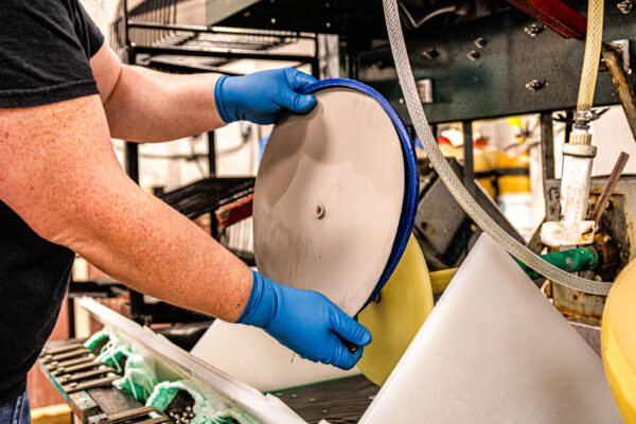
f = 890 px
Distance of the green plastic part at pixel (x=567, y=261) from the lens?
about 1.51 metres
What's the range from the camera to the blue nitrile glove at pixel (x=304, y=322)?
about 1.33 metres
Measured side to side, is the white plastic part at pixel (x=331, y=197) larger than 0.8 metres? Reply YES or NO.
NO
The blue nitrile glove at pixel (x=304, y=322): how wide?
about 0.09 metres
